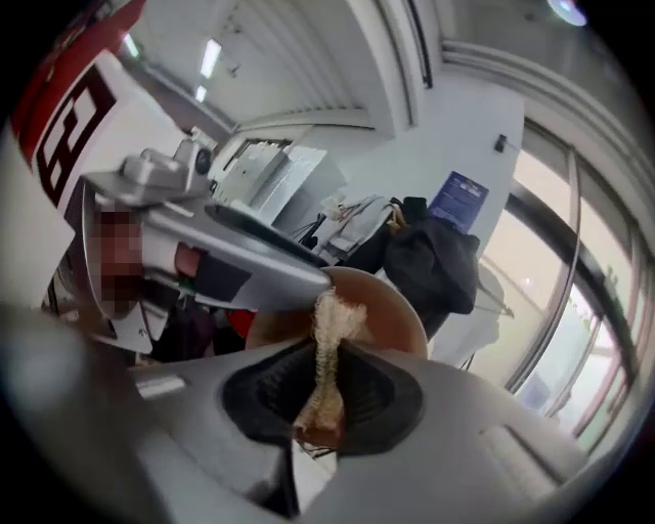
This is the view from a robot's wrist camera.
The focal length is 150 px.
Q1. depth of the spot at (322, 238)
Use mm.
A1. 781 mm

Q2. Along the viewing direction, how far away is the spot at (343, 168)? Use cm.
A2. 130.7 cm

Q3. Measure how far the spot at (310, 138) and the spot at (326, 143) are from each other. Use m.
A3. 0.359 m

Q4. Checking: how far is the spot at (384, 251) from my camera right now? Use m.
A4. 0.567 m

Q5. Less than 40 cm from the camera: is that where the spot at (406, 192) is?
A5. No

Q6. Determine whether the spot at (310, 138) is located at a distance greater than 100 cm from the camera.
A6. Yes

